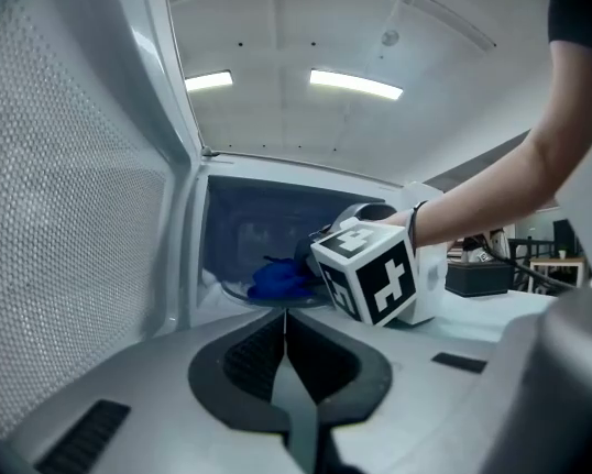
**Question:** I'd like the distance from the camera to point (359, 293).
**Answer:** 11.2 cm

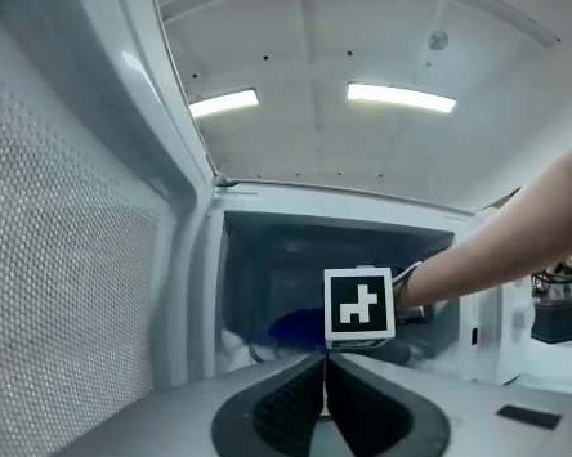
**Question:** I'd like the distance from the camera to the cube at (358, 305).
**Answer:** 15.3 cm

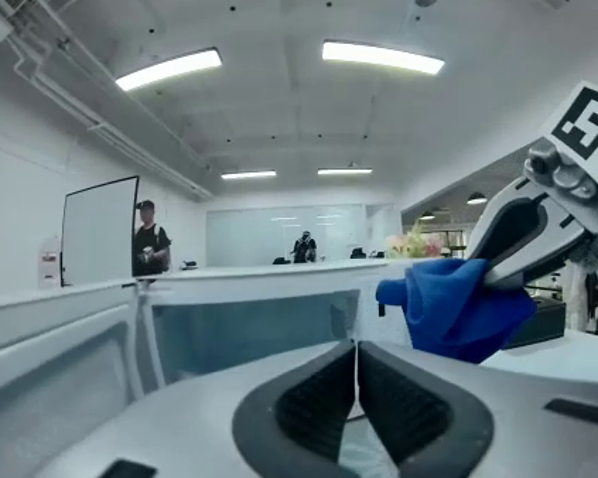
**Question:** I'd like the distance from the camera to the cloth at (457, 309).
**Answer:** 12.4 cm

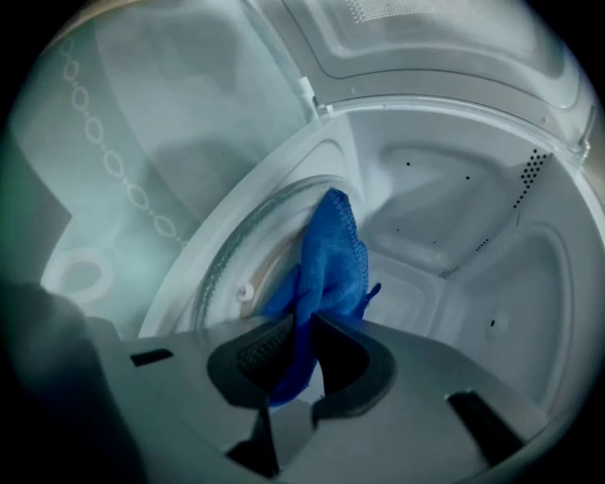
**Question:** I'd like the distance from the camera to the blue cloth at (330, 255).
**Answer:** 11.4 cm

